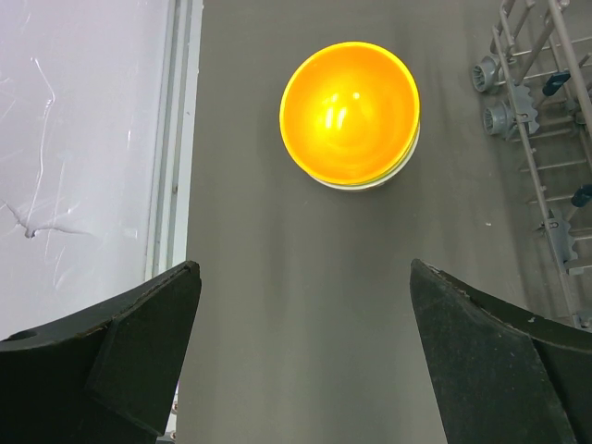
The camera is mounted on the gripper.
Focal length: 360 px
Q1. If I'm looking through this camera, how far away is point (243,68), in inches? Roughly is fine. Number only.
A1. 17

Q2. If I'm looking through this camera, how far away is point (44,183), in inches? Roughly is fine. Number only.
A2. 13

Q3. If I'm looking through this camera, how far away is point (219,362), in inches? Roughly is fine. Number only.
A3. 15

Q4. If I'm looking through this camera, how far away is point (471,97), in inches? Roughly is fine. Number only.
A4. 14

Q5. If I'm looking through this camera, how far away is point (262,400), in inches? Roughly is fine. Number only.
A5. 14

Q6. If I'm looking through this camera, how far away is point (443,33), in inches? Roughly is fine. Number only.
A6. 15

